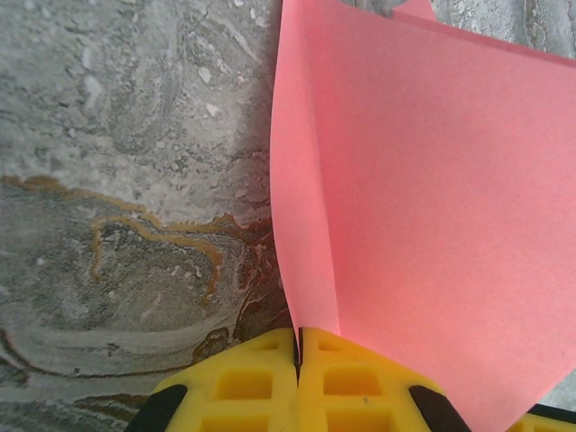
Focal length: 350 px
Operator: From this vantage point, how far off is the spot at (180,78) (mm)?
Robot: Close to 68 mm.
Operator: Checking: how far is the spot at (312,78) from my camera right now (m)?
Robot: The spot at (312,78) sits about 0.09 m away.
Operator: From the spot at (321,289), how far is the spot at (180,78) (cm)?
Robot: 7 cm or so.
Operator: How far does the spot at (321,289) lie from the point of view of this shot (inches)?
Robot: Depth: 4 in.
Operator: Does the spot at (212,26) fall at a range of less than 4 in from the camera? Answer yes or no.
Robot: Yes
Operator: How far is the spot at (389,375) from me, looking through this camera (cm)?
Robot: 7 cm, roughly.
